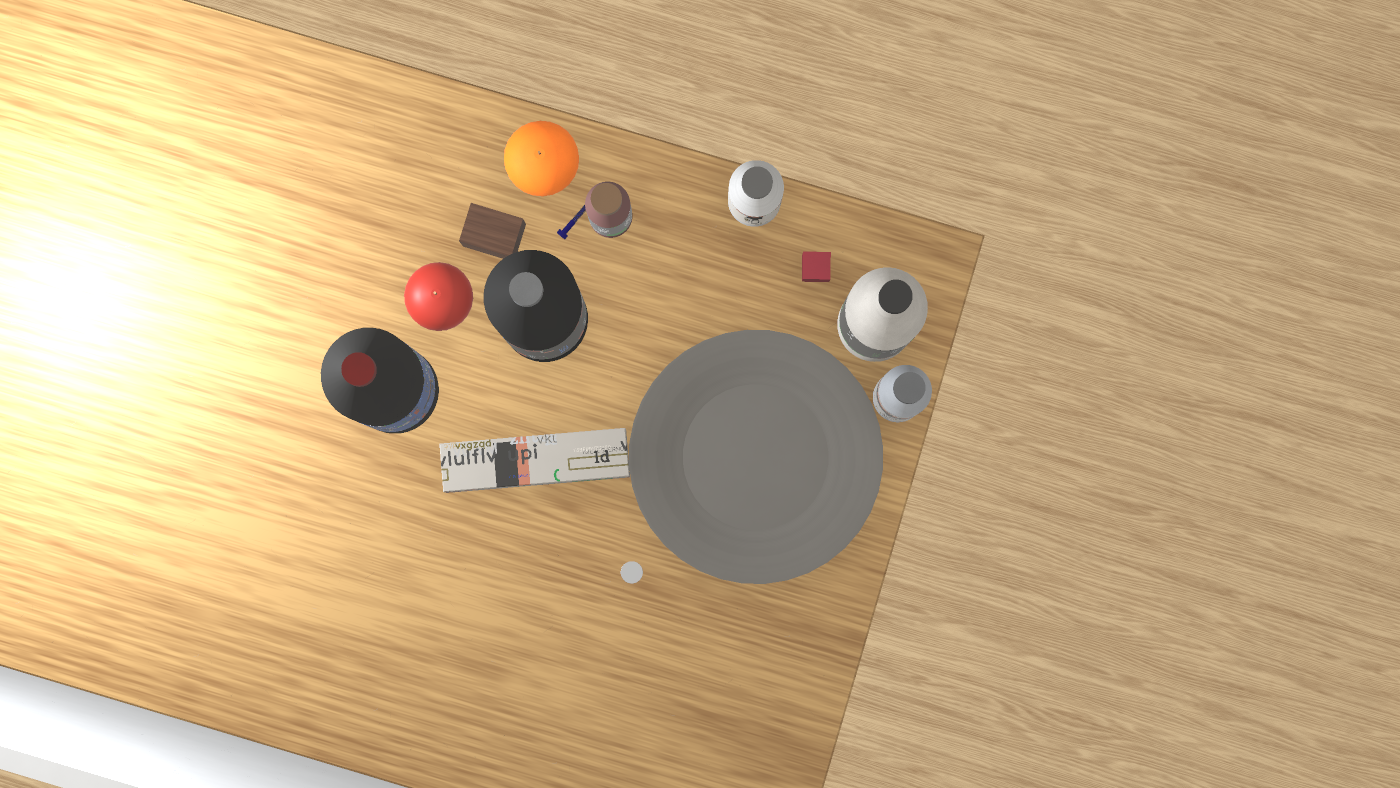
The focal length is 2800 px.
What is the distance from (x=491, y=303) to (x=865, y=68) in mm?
1260

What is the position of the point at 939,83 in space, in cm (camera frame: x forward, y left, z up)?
(371.7, -31.8, 41.2)

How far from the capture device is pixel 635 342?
282.5 centimetres

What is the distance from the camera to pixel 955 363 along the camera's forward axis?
145.45 inches

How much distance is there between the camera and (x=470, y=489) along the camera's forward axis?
2.778 metres

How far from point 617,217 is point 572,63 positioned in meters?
1.034

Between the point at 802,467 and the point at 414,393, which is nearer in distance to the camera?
the point at 414,393

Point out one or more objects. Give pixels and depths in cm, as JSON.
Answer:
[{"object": "box", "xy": [534, 460], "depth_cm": 277.9}, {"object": "block", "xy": [492, 231], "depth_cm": 278.2}]

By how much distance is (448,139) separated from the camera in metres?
2.837

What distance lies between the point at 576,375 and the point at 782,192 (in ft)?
0.935

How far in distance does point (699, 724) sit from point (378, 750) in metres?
0.322

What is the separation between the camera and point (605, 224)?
273.1cm

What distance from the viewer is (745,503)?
281.1cm

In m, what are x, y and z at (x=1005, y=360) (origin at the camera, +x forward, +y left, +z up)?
(3.695, -0.403, 0.044)

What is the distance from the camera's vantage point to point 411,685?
110.40 inches

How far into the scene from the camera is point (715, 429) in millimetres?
2816

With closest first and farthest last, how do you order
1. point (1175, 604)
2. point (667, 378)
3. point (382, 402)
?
1. point (382, 402)
2. point (667, 378)
3. point (1175, 604)

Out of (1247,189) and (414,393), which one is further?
(1247,189)
